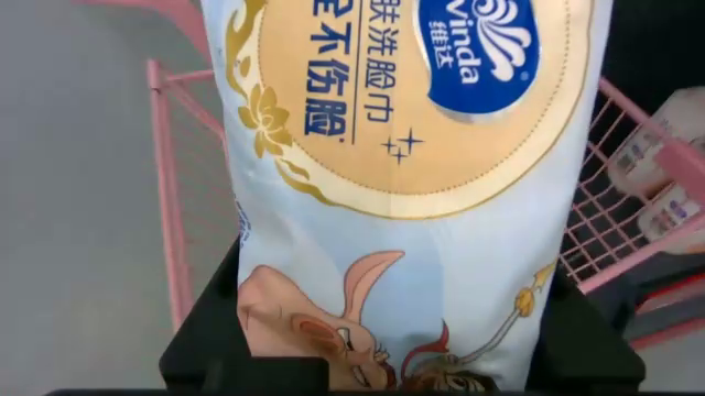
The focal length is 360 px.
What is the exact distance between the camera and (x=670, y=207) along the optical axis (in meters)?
0.358

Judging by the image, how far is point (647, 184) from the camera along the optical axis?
1.226 feet

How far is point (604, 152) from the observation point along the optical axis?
0.410 meters

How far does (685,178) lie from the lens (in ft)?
1.100

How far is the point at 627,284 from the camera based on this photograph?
48.2 cm

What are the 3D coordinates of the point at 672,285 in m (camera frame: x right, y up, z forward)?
(0.423, -0.107, 0.472)

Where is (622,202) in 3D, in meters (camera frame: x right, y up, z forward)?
(0.304, 0.000, 0.401)

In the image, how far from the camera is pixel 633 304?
0.485 meters

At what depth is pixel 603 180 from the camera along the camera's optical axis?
417mm

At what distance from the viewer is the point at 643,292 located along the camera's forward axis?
1.545ft

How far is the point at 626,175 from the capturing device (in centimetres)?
39.0
